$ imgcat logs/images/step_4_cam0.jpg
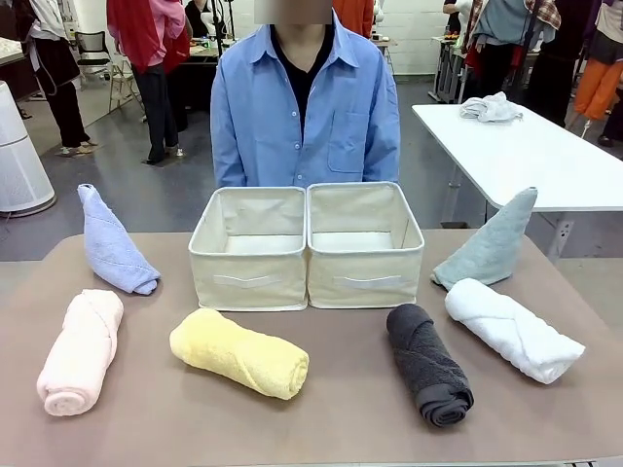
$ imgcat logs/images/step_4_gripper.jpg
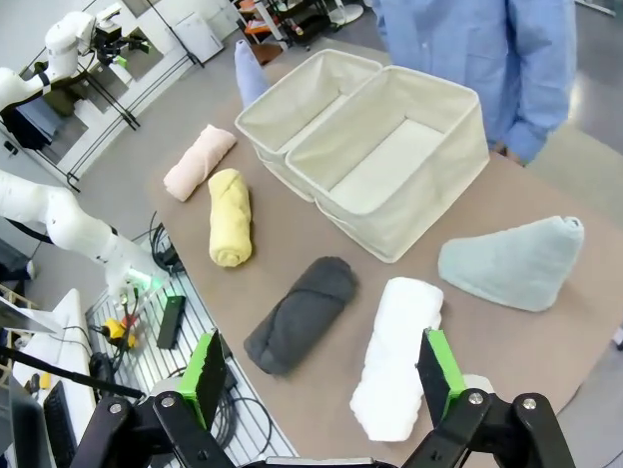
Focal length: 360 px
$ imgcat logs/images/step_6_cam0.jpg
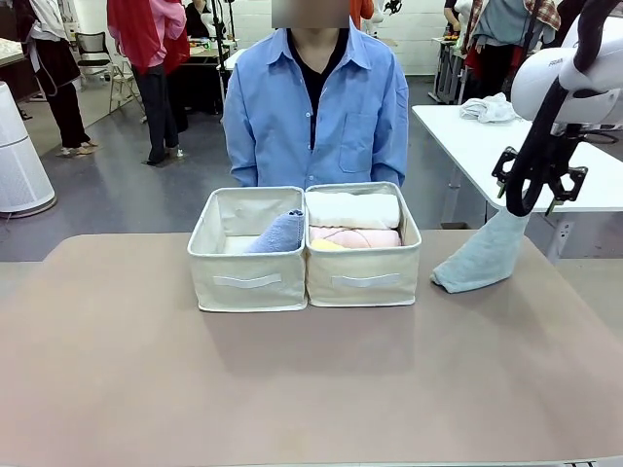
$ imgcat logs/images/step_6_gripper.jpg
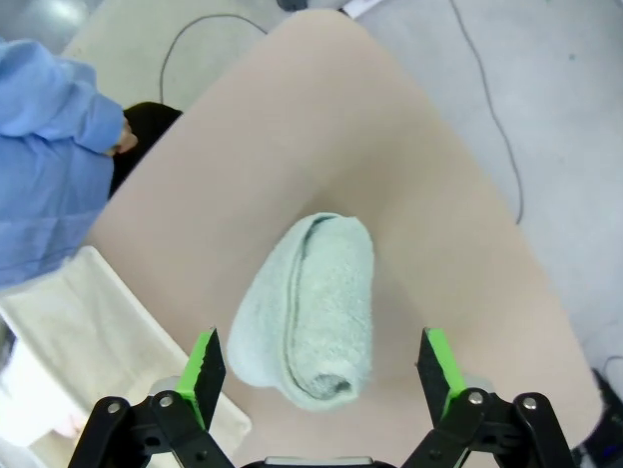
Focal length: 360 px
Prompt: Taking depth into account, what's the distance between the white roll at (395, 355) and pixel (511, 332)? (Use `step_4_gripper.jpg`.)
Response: approx 6.9 inches

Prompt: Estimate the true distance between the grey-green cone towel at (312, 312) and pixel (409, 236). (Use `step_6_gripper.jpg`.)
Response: Straight line: 7.4 inches.

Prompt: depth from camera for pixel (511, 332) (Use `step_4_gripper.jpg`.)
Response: It's 17.5 inches away.

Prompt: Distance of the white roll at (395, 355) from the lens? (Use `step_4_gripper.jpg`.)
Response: Roughly 17.1 inches.

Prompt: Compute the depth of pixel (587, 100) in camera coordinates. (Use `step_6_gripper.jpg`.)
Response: Close to 39.6 inches.

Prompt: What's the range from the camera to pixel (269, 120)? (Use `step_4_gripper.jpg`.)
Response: Somewhere near 31.5 inches.

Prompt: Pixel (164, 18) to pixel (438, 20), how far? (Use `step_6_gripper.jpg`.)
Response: It's about 39.6 inches.

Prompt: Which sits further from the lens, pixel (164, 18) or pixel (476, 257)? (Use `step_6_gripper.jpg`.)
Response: It would be pixel (164, 18).

